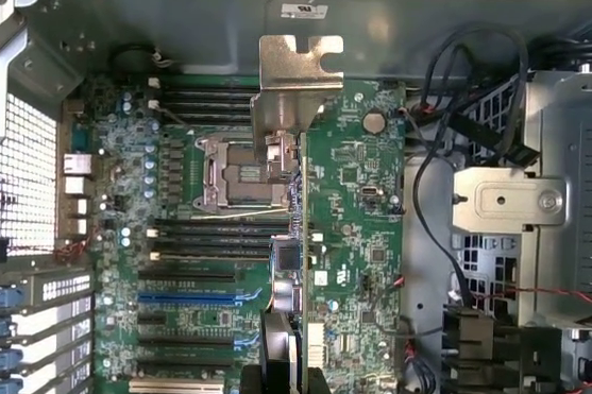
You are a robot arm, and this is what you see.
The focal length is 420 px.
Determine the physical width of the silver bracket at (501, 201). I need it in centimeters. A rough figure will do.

The silver bracket at (501, 201) is roughly 5 centimeters across.

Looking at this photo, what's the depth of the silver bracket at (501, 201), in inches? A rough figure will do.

Seen from the camera, the silver bracket at (501, 201) lies at a depth of 12 inches.

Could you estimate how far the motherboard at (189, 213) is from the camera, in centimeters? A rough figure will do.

Seen from the camera, the motherboard at (189, 213) lies at a depth of 39 centimeters.

